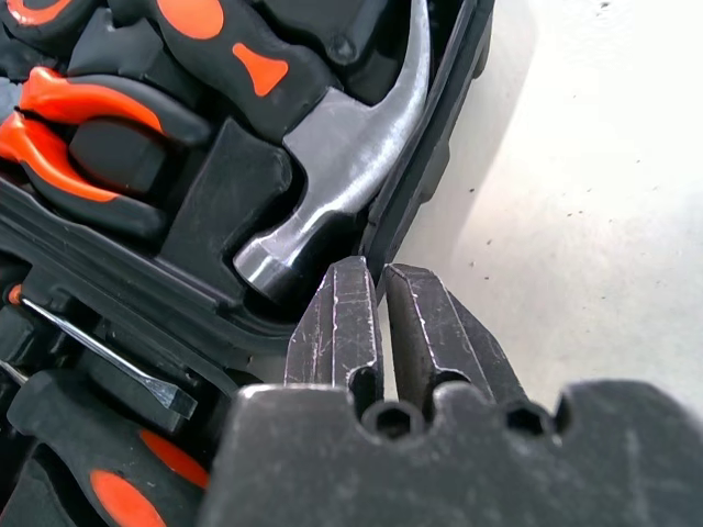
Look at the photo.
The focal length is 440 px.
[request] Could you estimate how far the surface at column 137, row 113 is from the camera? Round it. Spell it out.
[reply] sixteen centimetres
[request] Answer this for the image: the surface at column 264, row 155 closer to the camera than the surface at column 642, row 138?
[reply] no
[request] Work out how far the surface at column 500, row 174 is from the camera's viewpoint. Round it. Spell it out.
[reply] twelve centimetres
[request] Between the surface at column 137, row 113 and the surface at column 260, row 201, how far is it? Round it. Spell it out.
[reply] six centimetres
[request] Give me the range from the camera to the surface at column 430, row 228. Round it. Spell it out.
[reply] thirteen centimetres
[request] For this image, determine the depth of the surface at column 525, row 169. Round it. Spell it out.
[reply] twelve centimetres
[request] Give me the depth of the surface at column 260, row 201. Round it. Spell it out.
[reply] fourteen centimetres
